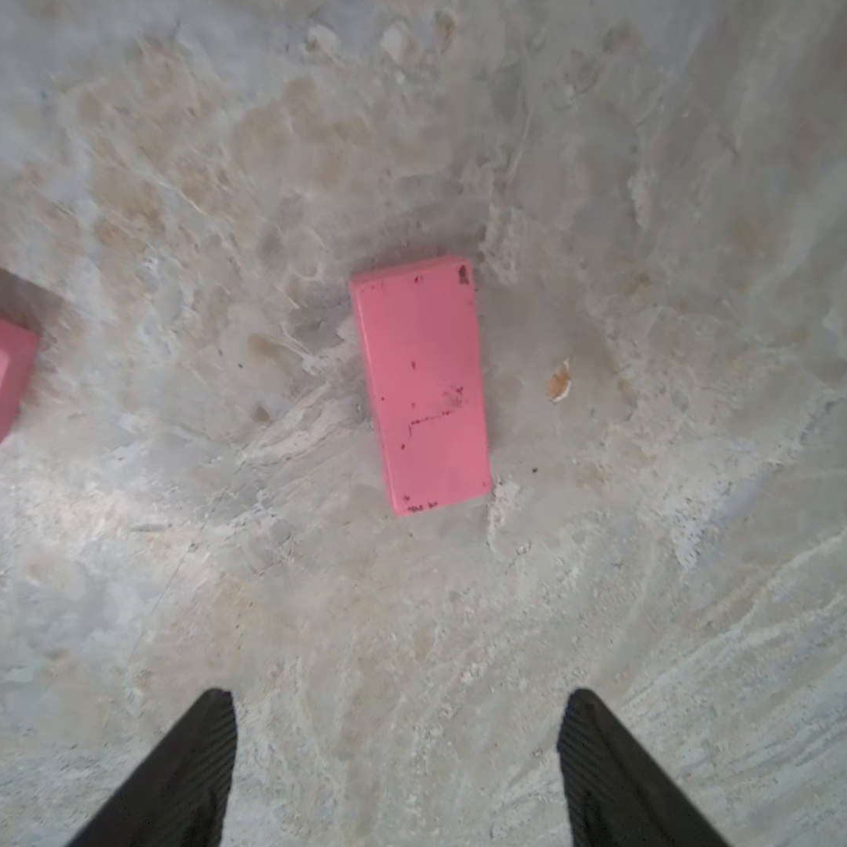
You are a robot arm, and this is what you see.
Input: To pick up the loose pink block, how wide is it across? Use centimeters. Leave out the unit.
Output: 2.9
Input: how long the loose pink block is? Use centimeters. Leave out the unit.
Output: 6.2
